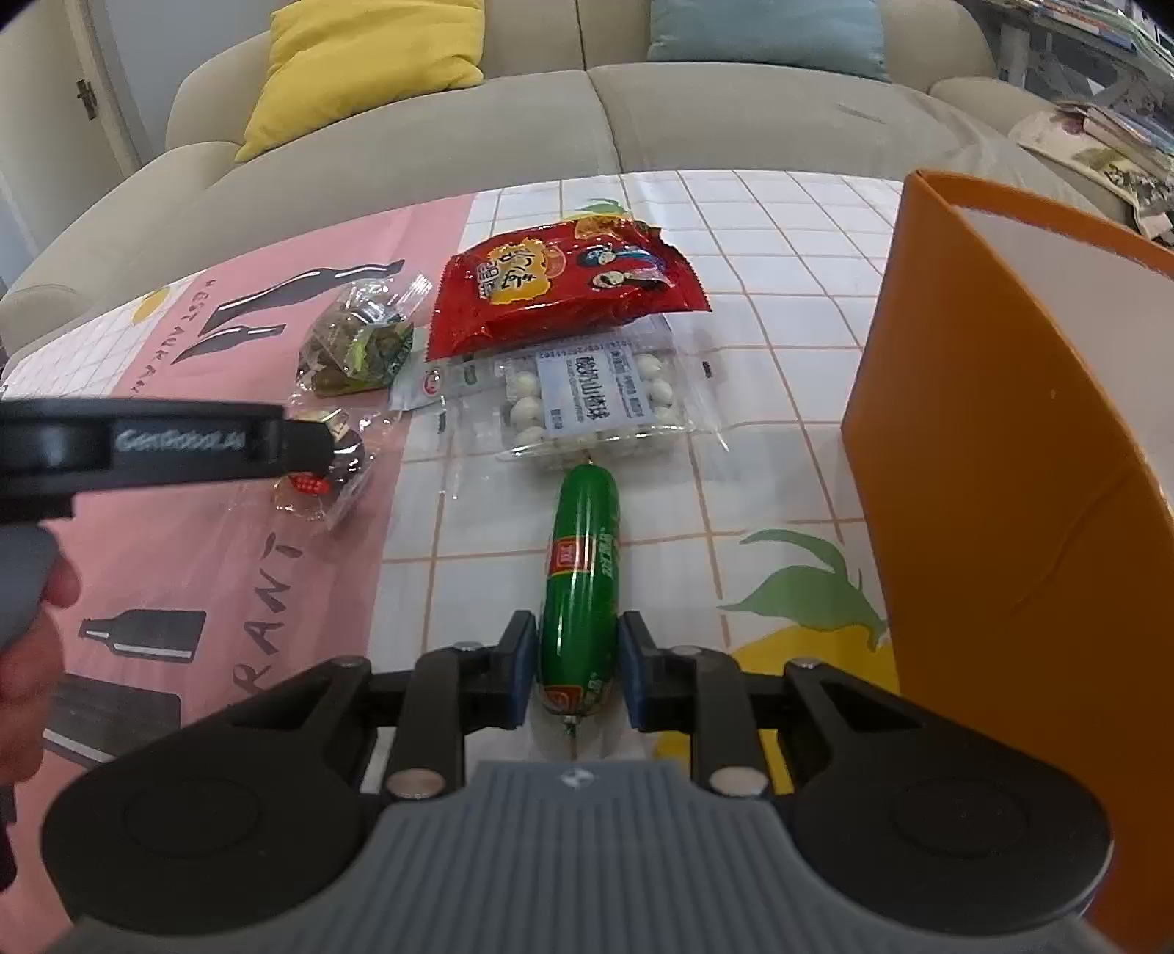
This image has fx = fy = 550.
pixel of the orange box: (1020, 456)
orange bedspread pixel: Can't see any orange bedspread
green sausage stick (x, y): (582, 573)
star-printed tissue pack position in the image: Not in frame
